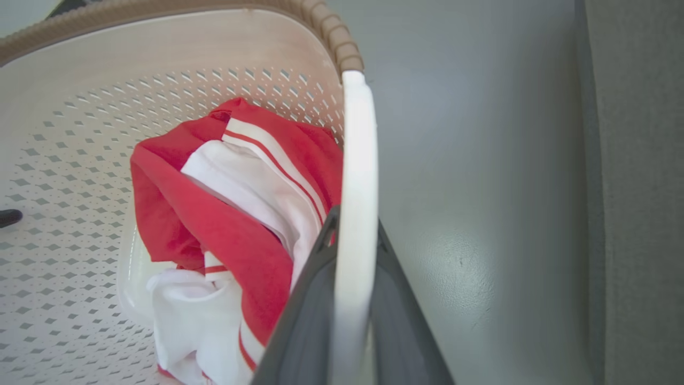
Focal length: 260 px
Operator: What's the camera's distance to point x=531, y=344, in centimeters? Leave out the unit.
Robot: 18.5
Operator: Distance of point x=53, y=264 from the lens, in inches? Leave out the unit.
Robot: 8.0
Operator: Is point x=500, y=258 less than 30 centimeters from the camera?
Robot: Yes
